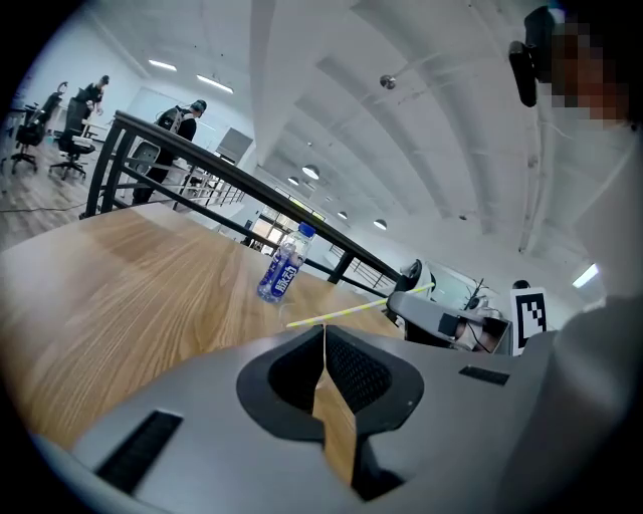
Looking at pixel x=344, y=167 and pixel x=220, y=206, what sits nearer the lens is pixel x=220, y=206.
The estimated depth of pixel x=430, y=130 from the camera is 2.1 metres.
Of pixel x=196, y=326 and pixel x=318, y=162, the more remote from the camera is pixel x=318, y=162.
Comparing how far pixel x=412, y=172 and pixel x=262, y=292 are from the camera, the nearer is pixel x=262, y=292.
The distance of pixel x=262, y=292 from pixel x=220, y=206 is about 4.5 metres.
